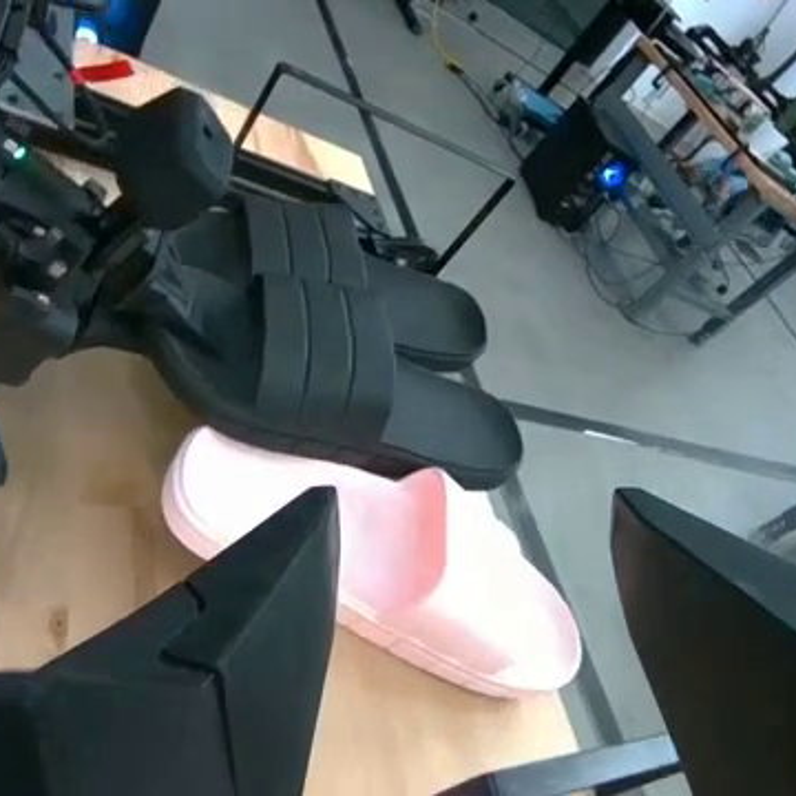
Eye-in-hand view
<question>Would you say the black slide at (275, 357) is left or right of the gripper? Reply in plain English.</question>
<answer>Easy: left.</answer>
<question>Along the gripper's pointing direction, how far is the fingertip plane from the pink slide at (452, 600) (mm)? Reply in plain English.</question>
<answer>About 209 millimetres along the axis.</answer>
<question>Checking: how far is the black slide at (275, 357) from my camera right now (mm)? Reply in plain English.</question>
<answer>About 396 millimetres.</answer>
<question>How far up or down in the gripper frame must the TCP shift to be aligned with the pink slide at (452, 600) (mm)? Reply in plain English.</question>
<answer>Jog 170 millimetres down.</answer>
